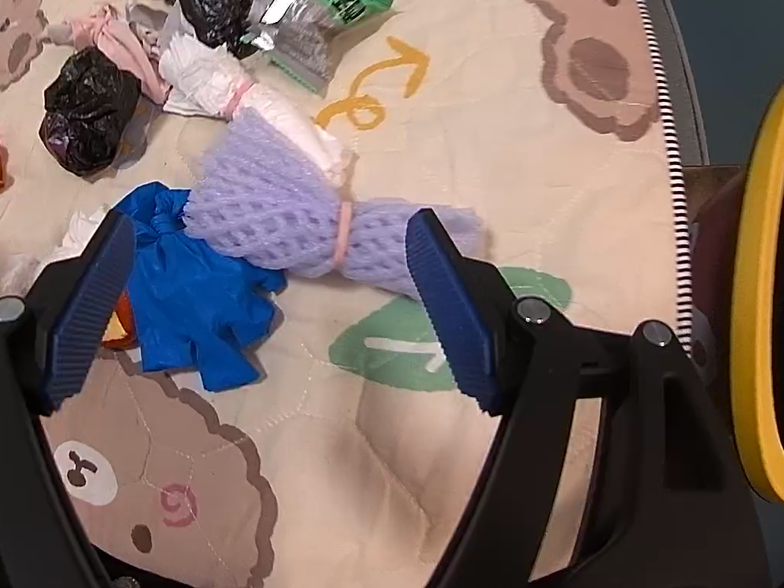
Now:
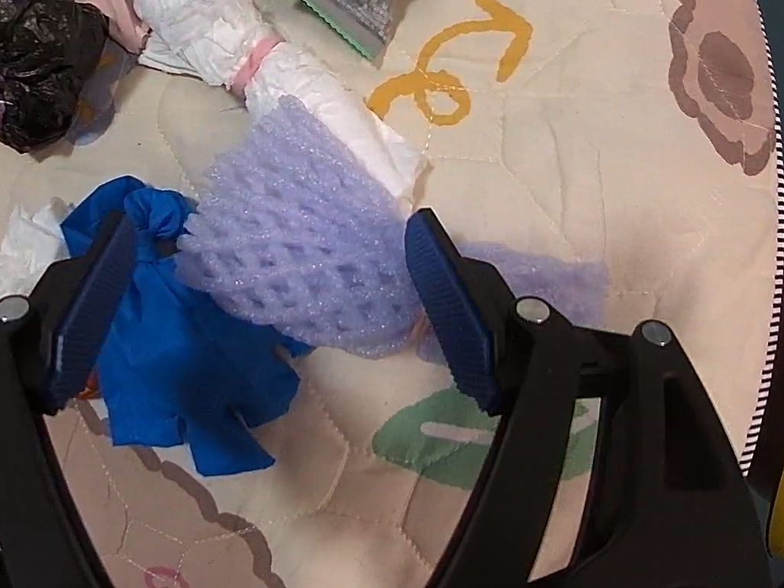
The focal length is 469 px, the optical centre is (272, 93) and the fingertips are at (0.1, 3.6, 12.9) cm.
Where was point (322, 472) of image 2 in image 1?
[294, 383]
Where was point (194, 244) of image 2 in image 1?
[192, 207]
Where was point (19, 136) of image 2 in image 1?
[79, 162]
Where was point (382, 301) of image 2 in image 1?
[310, 234]
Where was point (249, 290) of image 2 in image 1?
[227, 233]
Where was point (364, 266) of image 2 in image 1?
[298, 212]
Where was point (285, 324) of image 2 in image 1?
[252, 255]
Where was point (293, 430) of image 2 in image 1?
[271, 348]
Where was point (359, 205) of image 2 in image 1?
[295, 174]
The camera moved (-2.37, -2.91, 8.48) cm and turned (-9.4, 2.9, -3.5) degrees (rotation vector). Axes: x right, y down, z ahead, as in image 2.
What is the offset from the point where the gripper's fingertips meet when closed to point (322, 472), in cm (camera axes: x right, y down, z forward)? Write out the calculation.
Same point in image 1: (294, 383)
Lens distortion: too large to triangulate
Estimated depth ~ 12.0 cm
Right of the camera ~ 1.7 cm
Down from the camera ~ 13.0 cm
From the fingertips = (right, down, depth) - fingertips = (1.7, 13.0, 12.0) - (0.1, 3.6, 12.9) = (1.6, 9.4, -0.9) cm
Between the fingers? no
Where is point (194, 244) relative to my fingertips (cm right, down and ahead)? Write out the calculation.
Same point in image 1: (192, 207)
Lens distortion: small
Corrected for the turn = (192, 207) rotated by (9.4, -2.9, 3.5) degrees = (165, 123)
Disparity in y = 123 - 244 = -121 px
Pixels from centre = 123 - 93 = 30 px
Depth = (focal length * move down - pixels from centre * move ahead) / disparity = (469 * (-2.91) - 30 * 8.48) / (-121) = (-1364.79 - 254.4) / (-121) = -1619.19 / (-121) = 13.4 cm
Right of the camera ~ -2.3 cm
Down from the camera ~ 4.5 cm
From the fingertips = (right, down, depth) - fingertips = (-2.3, 4.5, 13.4) - (0.1, 3.6, 12.9) = (-2.4, 0.9, 0.5) cm
Between the fingers? maybe
